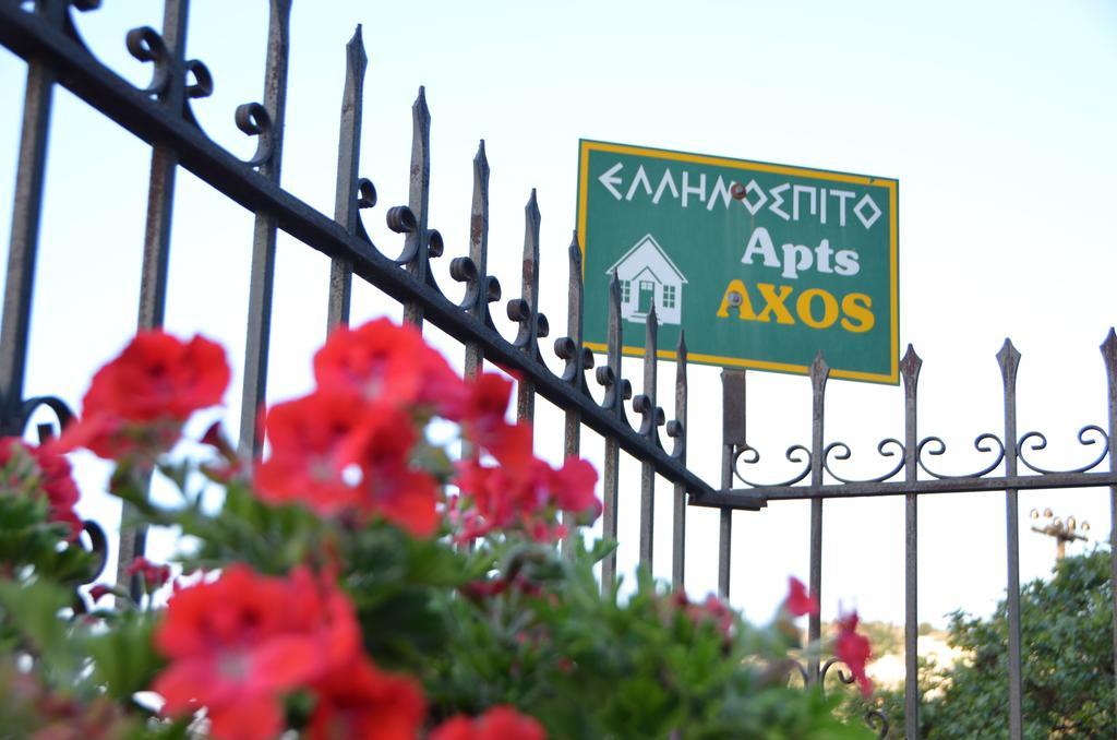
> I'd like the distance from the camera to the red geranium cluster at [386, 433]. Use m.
~0.602 m
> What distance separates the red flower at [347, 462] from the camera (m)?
~0.598 m
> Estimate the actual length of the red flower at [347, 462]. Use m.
~0.054 m
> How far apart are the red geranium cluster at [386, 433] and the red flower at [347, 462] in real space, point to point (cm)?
~1.4 cm
